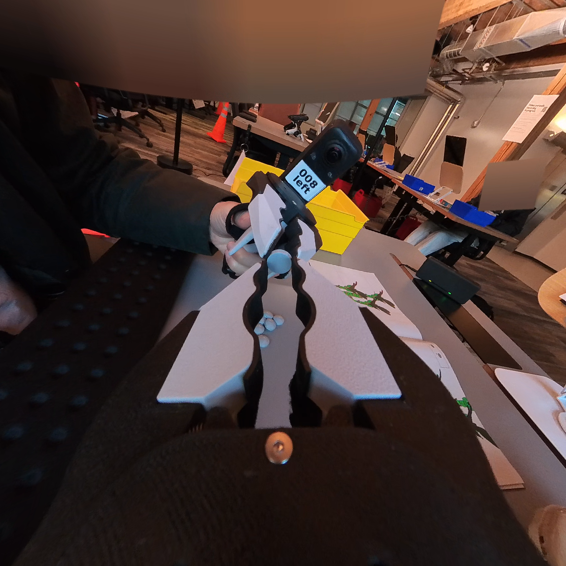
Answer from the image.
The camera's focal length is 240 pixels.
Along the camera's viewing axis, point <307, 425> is 23 centimetres out.
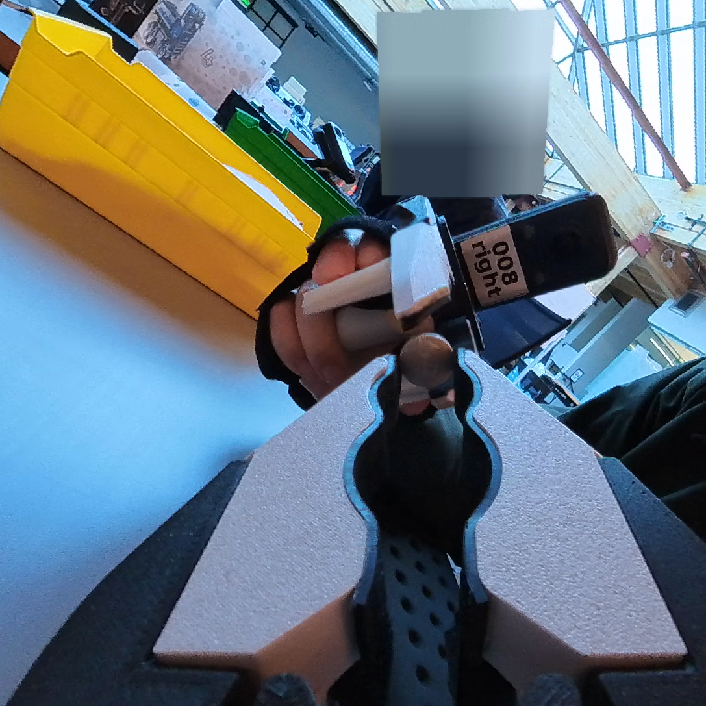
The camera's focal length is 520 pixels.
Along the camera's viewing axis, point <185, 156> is 48 centimetres out.
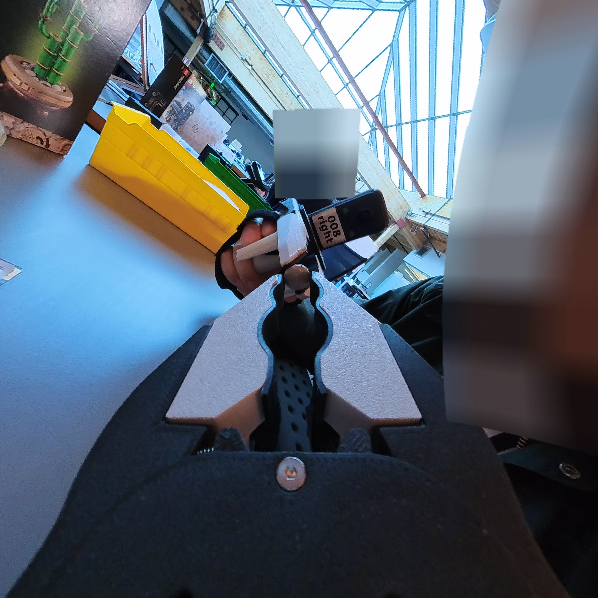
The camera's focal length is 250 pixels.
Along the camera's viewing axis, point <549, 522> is 20 centimetres out.
